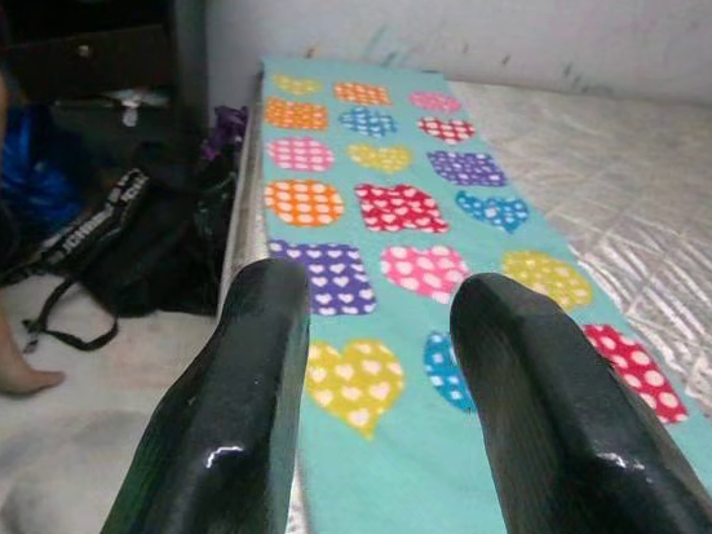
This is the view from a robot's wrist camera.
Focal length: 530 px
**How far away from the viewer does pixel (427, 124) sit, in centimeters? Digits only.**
115.0

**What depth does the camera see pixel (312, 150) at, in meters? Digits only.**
0.969

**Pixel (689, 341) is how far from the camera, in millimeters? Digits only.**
695

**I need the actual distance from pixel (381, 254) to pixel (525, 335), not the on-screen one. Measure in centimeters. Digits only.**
67.2

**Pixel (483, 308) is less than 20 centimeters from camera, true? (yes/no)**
yes

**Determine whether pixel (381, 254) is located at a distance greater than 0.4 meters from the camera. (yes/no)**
yes

